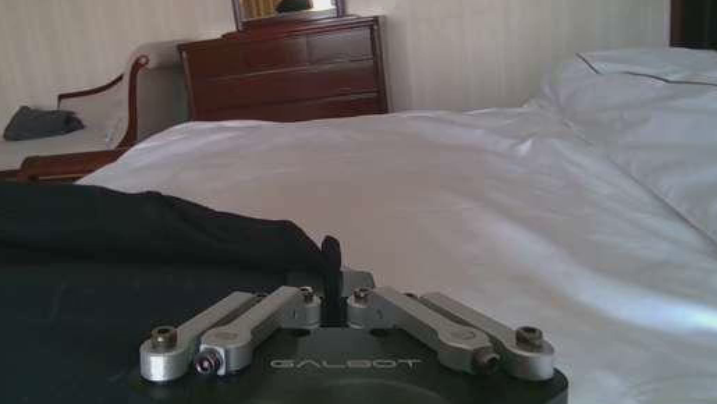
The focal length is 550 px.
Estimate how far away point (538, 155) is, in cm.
92.5
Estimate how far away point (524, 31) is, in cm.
314.9
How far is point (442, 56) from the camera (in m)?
3.287
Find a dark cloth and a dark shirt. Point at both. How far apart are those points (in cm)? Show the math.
Dark cloth: at (32, 123), depth ≈ 356.1 cm
Dark shirt: at (288, 4), depth ≈ 337.0 cm
Difference in the image plane ≈ 182.9 cm
Depth difference = 356.1 − 337.0 = 19.1 cm
Distance = √(difference in the image plane² + depth difference²) = √(182.9² + 19.1²) = 183.9 cm
